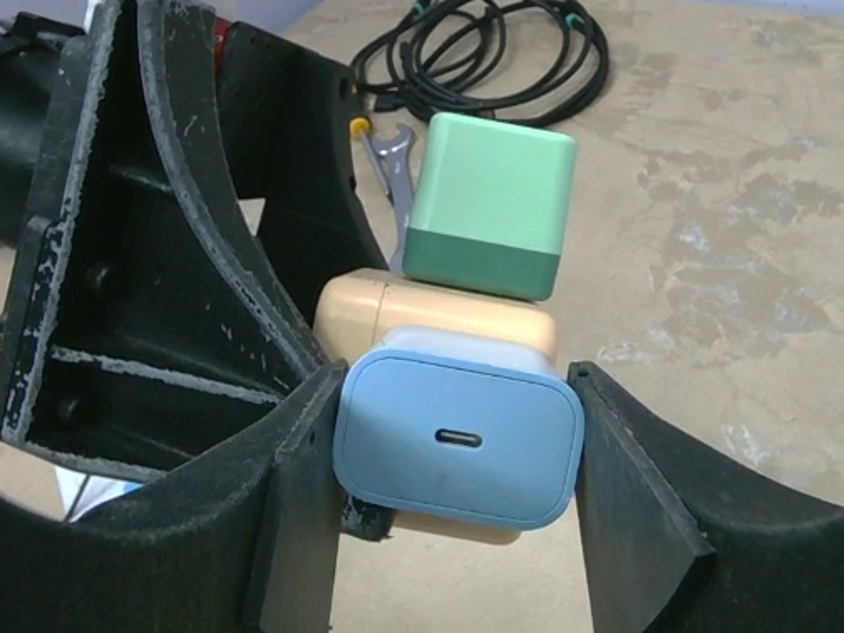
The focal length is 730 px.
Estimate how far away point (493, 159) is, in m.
0.191
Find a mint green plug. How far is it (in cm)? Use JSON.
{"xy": [484, 240], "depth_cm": 18.8}
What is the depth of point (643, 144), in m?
0.491
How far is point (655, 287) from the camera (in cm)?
40.6
